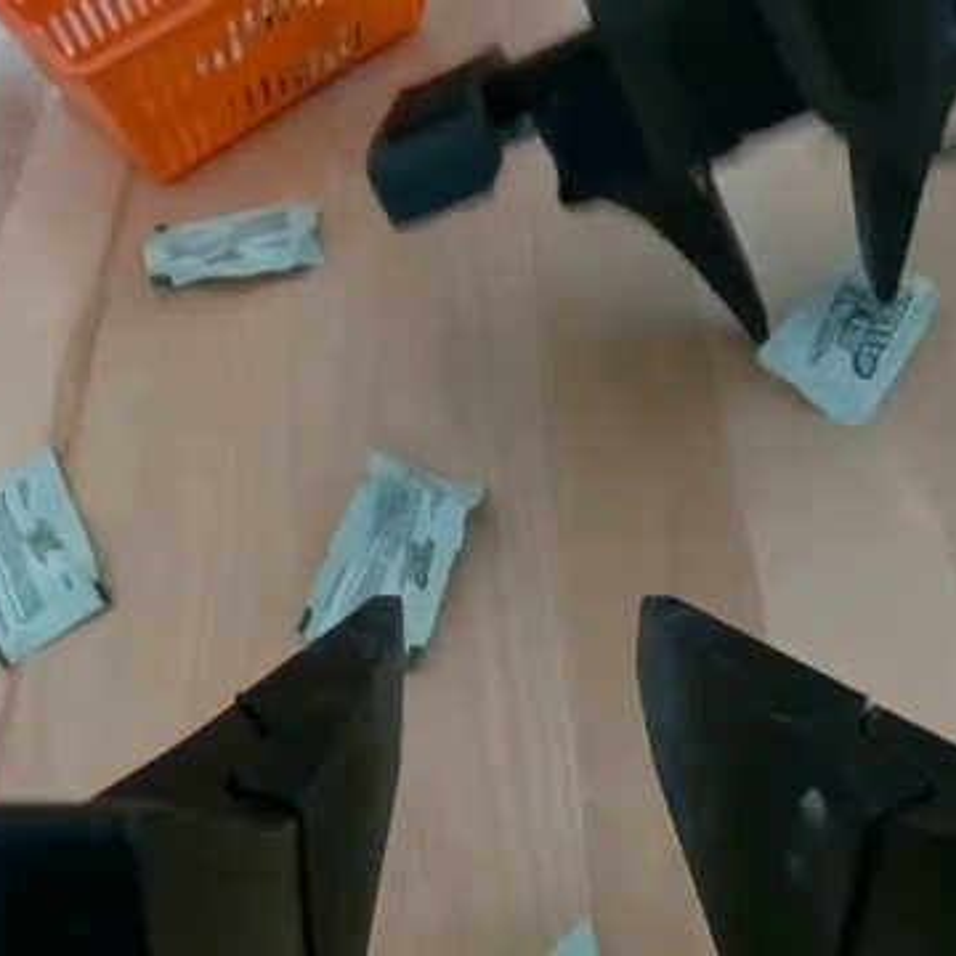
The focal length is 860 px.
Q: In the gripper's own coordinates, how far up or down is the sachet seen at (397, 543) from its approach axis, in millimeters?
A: 38 millimeters down
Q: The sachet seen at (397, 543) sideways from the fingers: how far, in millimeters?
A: 21 millimeters to the left
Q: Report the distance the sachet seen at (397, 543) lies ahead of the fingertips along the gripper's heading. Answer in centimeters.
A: 11.0 centimeters
